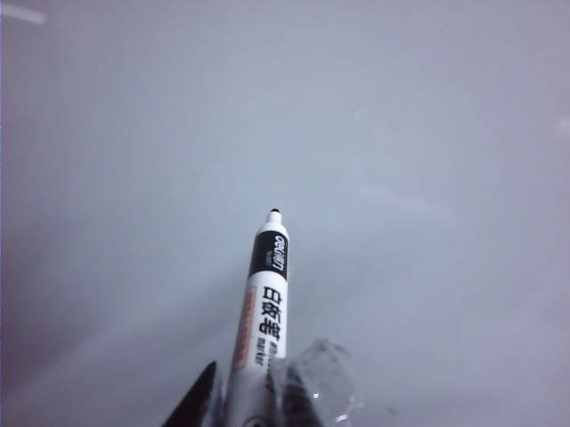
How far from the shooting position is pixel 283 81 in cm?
24.9

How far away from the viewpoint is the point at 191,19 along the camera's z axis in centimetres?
25.7

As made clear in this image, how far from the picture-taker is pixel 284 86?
0.818 ft

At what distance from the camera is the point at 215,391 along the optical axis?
83 mm

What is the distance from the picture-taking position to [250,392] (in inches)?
3.64

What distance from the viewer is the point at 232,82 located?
0.838ft

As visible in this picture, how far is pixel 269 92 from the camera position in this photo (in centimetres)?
25.1
